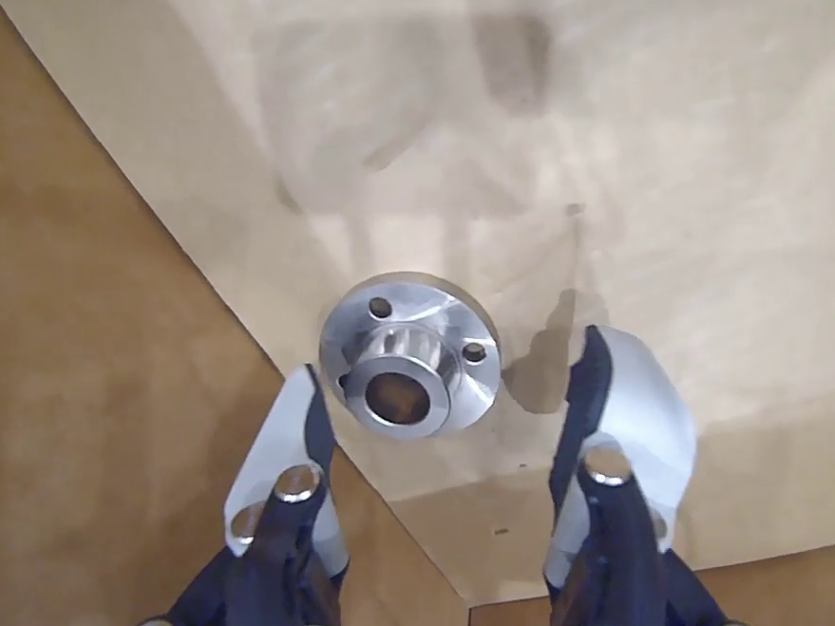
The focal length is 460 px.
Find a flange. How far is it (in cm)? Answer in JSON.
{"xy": [408, 367], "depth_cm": 12.0}
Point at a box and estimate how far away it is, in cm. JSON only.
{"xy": [13, 339], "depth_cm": 8.7}
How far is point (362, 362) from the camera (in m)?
0.123
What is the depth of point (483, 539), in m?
0.188
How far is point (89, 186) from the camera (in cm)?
11.3
